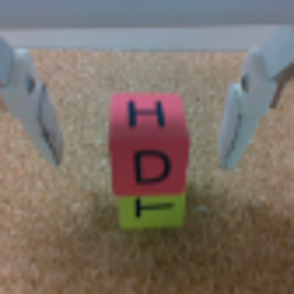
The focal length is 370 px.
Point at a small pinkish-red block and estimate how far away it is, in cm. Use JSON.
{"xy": [148, 141], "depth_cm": 15.4}
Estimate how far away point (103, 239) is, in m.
0.202
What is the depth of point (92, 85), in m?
0.325
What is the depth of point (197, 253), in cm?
19.6
